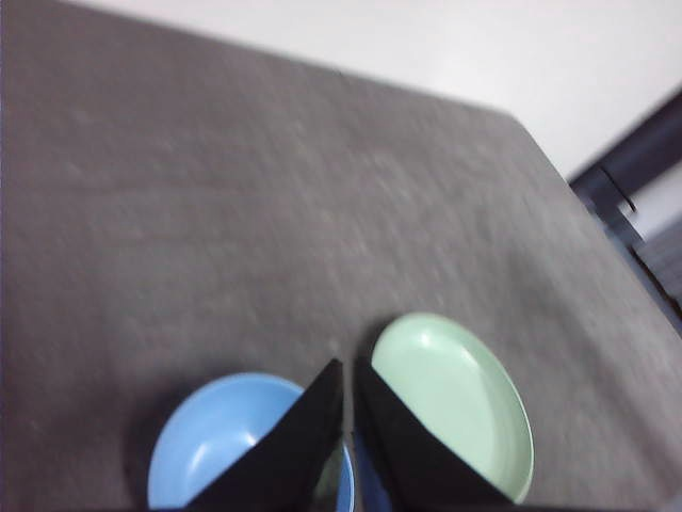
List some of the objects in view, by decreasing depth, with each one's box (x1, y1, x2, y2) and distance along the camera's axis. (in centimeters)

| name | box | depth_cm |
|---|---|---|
| light green plate | [372, 314, 534, 503] | 52.0 |
| blue bowl | [148, 373, 355, 512] | 35.3 |

